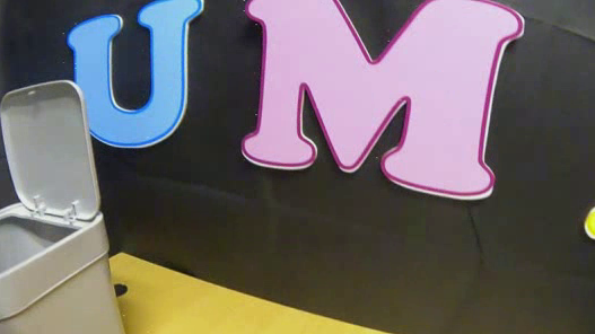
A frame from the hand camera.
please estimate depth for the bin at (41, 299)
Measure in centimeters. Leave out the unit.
27.1

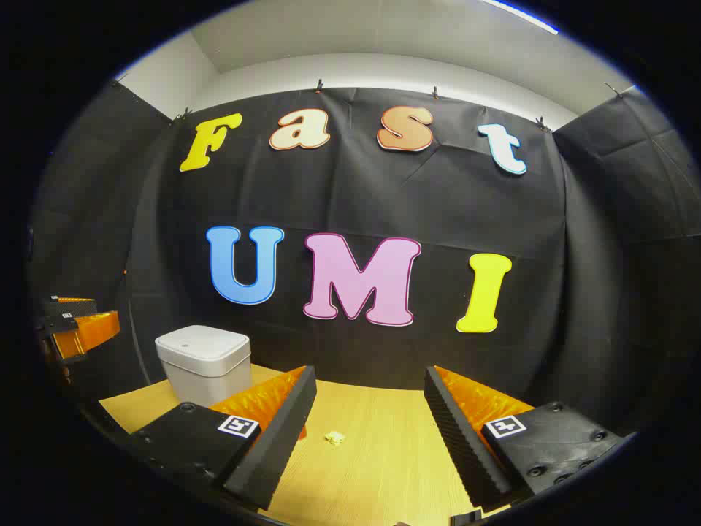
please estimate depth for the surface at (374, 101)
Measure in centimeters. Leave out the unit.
69.6

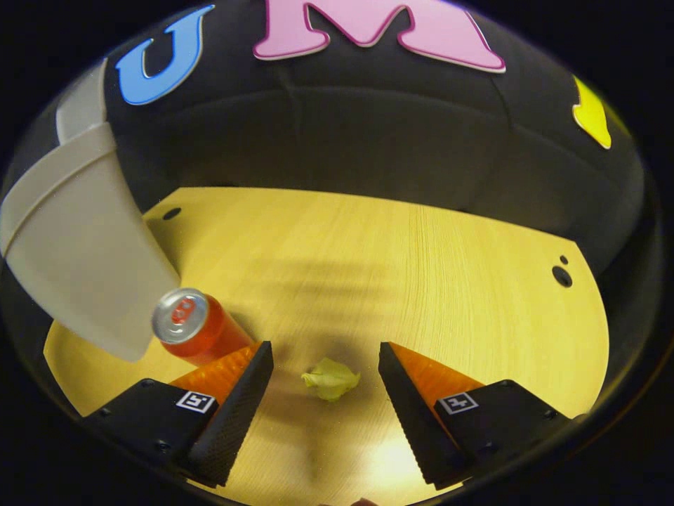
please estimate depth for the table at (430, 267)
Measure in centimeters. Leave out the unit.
28.5

